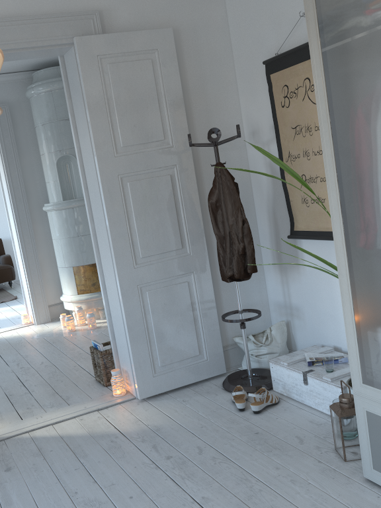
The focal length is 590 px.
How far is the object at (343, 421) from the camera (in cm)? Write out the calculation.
Edge pixels: (341, 380), (350, 460)
Actual size: about 37.7 cm
Size in the image = sqrt((350 - 341)^2 + (460 - 380)^2) = 81 px
Depth = focal length * actual size / size in the image = 590 * 37.7 / 81 = 274.6 cm
